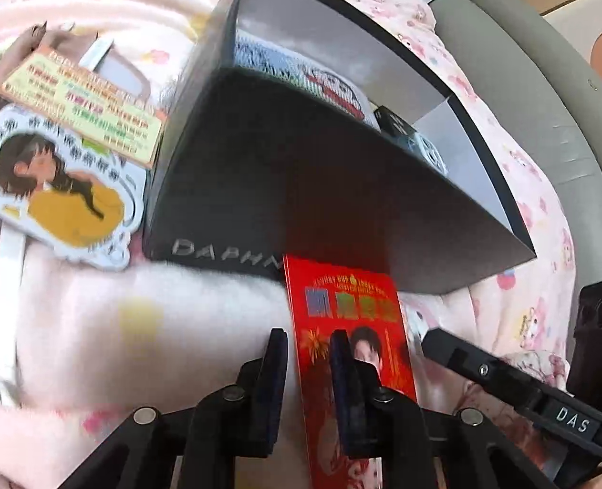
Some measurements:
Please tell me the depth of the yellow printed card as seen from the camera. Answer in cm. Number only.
10

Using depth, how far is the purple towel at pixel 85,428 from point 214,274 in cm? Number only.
Not in frame.

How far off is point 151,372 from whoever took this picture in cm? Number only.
9

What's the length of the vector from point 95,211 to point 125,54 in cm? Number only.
11

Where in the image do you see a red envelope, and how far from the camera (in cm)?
315,382, 11 cm

